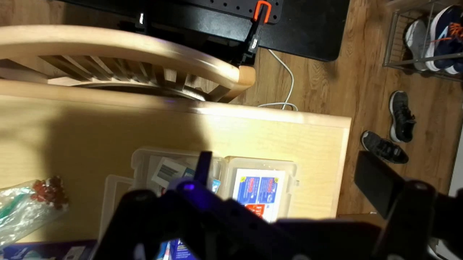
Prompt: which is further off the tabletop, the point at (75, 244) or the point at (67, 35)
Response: The point at (67, 35).

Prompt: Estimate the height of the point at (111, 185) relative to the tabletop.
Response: 4.8 centimetres.

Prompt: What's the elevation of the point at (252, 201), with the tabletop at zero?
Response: 2.2 centimetres.

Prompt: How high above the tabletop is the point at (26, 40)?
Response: 10.8 centimetres.

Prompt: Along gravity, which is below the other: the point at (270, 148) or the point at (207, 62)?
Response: The point at (270, 148).

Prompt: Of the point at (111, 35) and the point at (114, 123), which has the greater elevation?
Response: The point at (111, 35).

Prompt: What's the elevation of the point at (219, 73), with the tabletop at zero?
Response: 10.1 centimetres.

